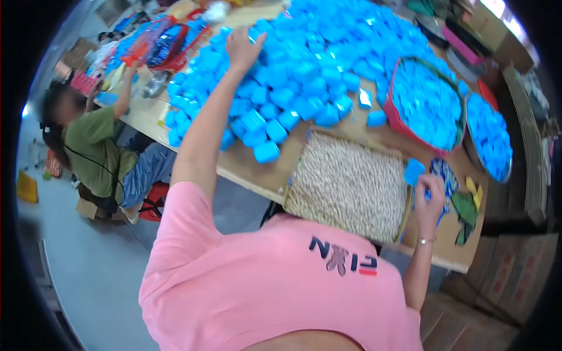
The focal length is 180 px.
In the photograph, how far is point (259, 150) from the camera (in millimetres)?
447

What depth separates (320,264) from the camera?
0.231m

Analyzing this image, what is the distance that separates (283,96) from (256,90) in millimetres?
72

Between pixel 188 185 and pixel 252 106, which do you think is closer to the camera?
pixel 188 185

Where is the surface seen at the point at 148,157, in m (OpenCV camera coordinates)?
(-0.791, -0.112, 0.754)

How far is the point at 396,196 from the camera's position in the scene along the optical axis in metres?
0.411

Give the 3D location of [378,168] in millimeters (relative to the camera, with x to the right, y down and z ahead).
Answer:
(224, -23, 431)

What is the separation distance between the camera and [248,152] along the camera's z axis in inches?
19.49

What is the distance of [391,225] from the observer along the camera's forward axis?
0.396 meters

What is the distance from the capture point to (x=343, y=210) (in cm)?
40.0

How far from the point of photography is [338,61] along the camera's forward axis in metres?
0.487

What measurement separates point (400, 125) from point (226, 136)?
0.464 meters

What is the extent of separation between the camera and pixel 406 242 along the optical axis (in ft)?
1.400

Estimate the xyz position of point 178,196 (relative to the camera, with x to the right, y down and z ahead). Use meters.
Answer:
(-0.160, 0.026, 0.216)

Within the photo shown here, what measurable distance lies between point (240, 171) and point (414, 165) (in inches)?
17.96

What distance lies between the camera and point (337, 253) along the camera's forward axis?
260mm

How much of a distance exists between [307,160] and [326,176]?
0.061 m

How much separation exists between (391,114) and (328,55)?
0.296 meters

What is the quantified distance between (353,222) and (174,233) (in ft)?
1.192
